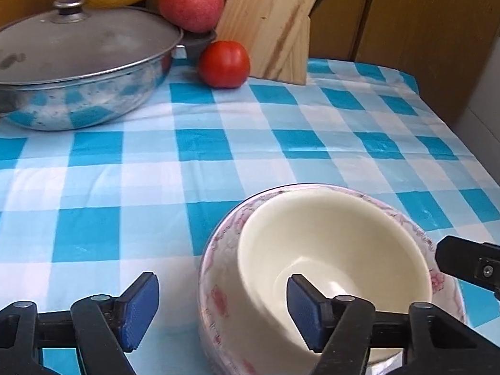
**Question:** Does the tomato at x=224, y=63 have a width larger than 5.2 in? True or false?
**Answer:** False

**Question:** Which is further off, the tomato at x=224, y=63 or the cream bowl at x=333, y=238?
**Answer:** The tomato

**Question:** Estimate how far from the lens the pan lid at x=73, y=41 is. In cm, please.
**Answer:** 31.6 cm

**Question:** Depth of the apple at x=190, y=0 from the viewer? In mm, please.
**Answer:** 363 mm

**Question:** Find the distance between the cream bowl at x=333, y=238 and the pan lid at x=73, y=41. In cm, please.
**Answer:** 30.6 cm

